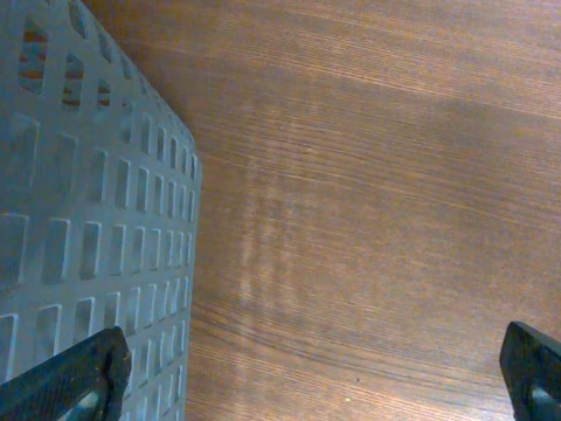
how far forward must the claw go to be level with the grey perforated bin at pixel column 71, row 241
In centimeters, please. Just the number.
7.2
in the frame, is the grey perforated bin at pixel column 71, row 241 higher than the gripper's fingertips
yes
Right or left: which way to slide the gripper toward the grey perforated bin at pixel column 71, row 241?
left
